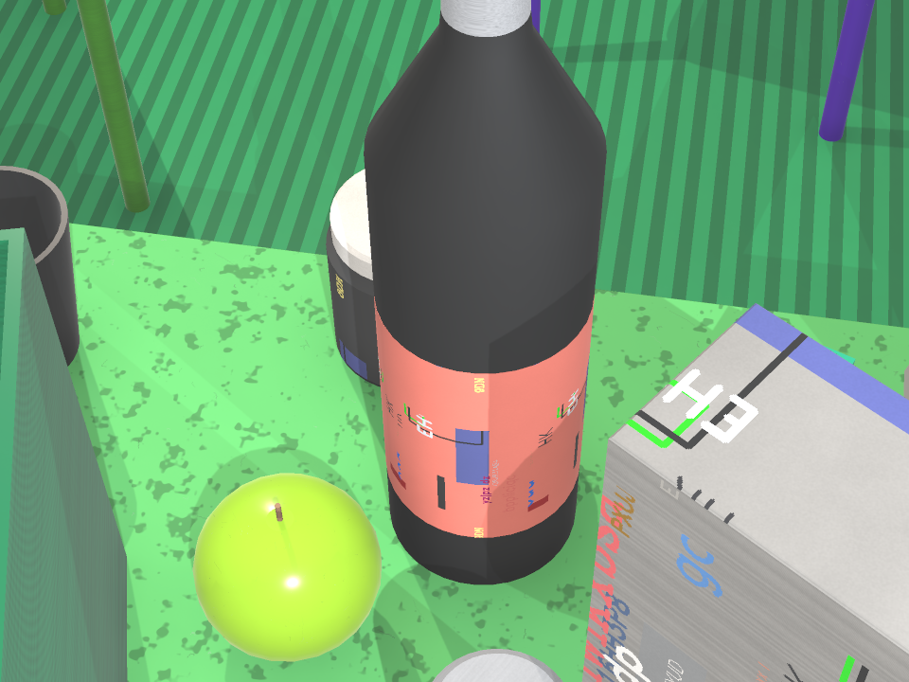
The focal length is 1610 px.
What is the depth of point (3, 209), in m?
0.796
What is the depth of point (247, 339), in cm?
82.9
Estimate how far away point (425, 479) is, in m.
0.683
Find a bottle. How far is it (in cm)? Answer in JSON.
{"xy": [484, 292], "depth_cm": 57.9}
